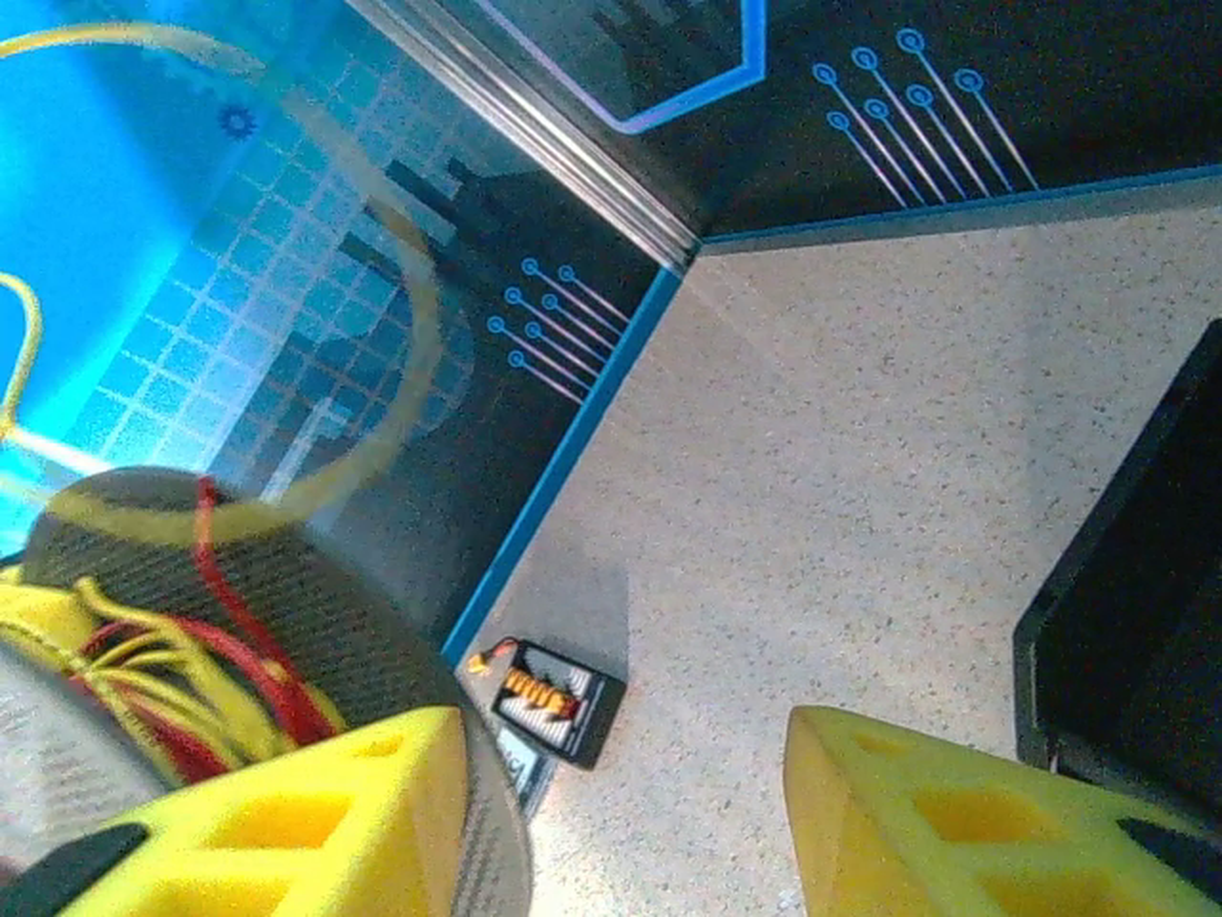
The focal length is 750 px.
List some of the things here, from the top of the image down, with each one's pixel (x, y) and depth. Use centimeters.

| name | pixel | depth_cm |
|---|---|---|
| black plastic bin | [1117, 654] | 29.2 |
| black battery pack | [577, 736] | 53.6 |

